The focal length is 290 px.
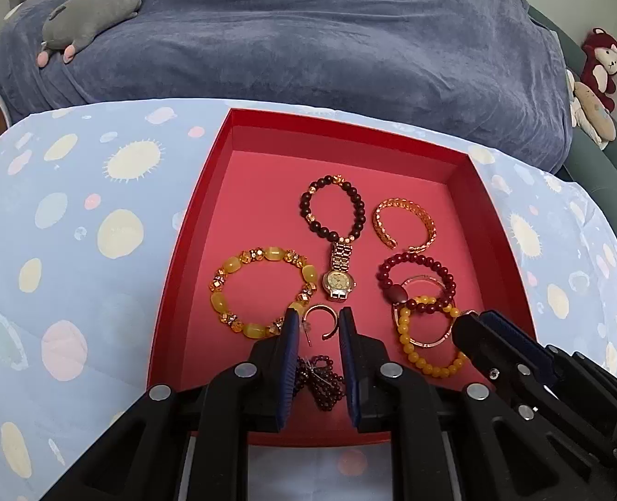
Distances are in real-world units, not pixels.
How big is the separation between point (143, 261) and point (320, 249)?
5.39 inches

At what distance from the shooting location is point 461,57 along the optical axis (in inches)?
29.80

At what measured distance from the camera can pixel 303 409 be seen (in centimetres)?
15.5

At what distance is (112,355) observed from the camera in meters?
0.149

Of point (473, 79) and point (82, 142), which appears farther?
point (473, 79)

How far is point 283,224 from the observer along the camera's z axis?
22.5cm

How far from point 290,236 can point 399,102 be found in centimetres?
66.3

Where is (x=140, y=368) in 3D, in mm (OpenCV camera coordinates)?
(-109, 77, 150)

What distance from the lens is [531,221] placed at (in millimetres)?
294

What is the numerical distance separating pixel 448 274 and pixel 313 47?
2.199 ft

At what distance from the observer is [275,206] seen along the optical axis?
23.3 centimetres

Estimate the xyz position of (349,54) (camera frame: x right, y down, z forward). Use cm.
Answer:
(10.3, -51.2, 61.2)

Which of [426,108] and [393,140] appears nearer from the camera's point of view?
[393,140]

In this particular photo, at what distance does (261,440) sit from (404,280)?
16.0 cm

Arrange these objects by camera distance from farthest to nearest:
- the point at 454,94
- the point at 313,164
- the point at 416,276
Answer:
the point at 454,94 → the point at 313,164 → the point at 416,276

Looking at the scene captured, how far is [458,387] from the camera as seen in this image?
0.172m

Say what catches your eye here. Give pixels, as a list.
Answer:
- gold ring (320, 322)

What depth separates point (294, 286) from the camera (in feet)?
0.654
